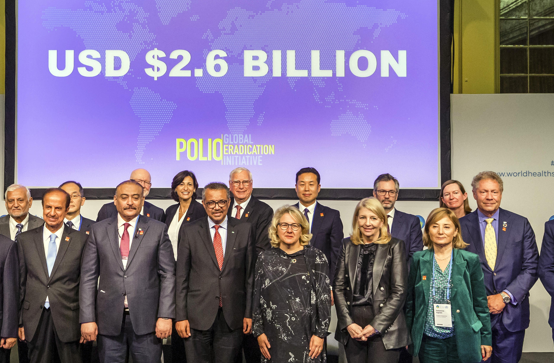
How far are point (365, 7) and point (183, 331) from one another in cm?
366

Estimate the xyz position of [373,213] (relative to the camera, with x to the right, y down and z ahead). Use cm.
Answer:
(52, 17, 295)

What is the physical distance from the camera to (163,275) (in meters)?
3.19

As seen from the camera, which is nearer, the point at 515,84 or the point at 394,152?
the point at 394,152

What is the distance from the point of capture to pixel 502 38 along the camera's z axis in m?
7.16

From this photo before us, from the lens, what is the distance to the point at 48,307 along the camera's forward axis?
3131 millimetres

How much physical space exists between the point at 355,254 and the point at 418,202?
2.55 m

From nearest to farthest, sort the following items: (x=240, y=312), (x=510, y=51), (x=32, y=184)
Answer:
(x=240, y=312)
(x=32, y=184)
(x=510, y=51)

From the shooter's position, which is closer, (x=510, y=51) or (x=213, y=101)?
(x=213, y=101)

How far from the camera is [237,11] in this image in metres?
5.26

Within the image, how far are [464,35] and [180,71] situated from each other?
151 inches

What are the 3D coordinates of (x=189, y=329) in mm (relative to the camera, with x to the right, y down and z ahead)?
(-529, 896, 3187)

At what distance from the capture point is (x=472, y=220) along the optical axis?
3.47 metres

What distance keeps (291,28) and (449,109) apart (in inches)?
66.9

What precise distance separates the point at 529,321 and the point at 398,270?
4.49 ft

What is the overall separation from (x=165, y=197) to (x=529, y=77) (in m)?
5.00

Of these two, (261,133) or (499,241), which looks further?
(261,133)

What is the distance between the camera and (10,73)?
5.09 meters

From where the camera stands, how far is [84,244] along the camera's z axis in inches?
126

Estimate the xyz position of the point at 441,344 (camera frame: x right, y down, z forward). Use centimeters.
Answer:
(90, 90, 297)

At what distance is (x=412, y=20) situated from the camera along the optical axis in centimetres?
534

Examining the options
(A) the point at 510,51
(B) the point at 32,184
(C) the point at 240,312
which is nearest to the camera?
(C) the point at 240,312

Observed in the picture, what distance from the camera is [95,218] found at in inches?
207
